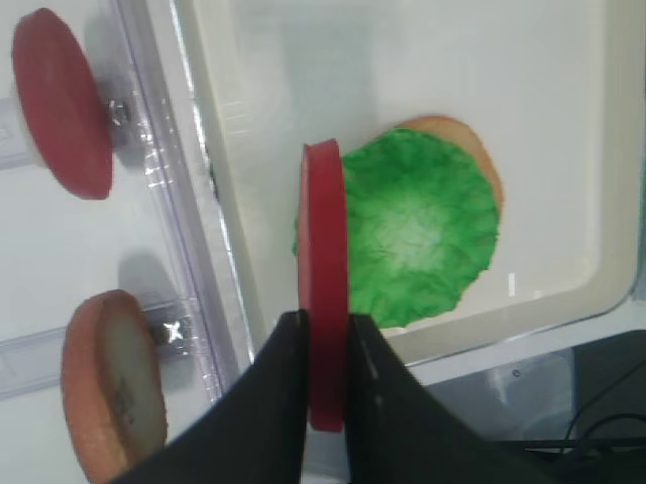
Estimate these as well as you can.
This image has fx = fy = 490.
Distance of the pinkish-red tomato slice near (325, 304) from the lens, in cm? Approx. 10.5 centimetres.
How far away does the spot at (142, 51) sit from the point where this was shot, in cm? Approx. 25.4 centimetres.
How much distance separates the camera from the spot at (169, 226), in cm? Approx. 28.2 centimetres.
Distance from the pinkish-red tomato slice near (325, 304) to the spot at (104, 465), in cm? Approx. 15.7 centimetres.
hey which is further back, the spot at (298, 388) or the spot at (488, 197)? The spot at (488, 197).
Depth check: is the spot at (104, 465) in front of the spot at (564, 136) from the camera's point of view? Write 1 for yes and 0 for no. 1
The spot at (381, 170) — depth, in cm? Approx. 27.4 centimetres.
